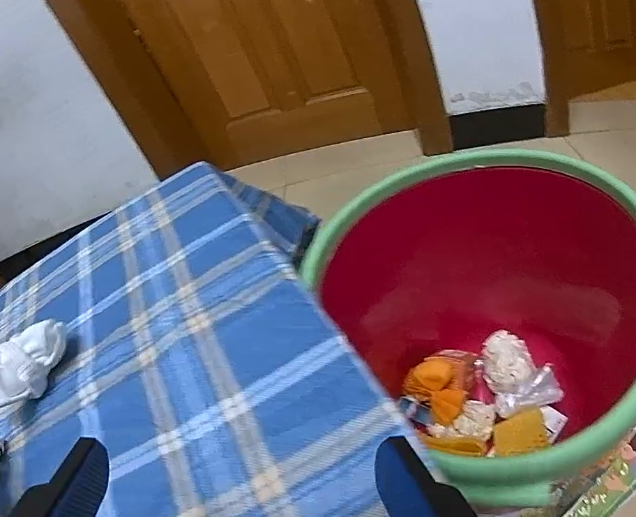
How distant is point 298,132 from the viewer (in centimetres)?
155.7

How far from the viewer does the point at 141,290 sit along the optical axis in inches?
11.60

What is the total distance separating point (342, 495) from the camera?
150mm

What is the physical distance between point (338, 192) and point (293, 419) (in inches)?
47.24

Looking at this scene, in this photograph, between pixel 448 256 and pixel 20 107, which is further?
pixel 20 107

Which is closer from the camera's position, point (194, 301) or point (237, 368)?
point (237, 368)

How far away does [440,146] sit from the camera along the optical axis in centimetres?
133.7

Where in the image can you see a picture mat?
(601,488)

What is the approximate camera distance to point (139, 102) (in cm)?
123.7

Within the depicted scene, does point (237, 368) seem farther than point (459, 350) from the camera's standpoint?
No

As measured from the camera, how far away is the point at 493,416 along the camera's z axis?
15.00 inches

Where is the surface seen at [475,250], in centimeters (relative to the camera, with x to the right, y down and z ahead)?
(14.3, -1.1, 37.0)

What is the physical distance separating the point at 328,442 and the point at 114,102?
1361 mm

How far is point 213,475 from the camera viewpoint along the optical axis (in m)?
0.169

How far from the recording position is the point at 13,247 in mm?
1587

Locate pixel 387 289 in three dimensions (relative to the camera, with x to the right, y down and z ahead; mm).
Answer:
(60, 26, 364)

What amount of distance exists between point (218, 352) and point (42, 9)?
135.1cm
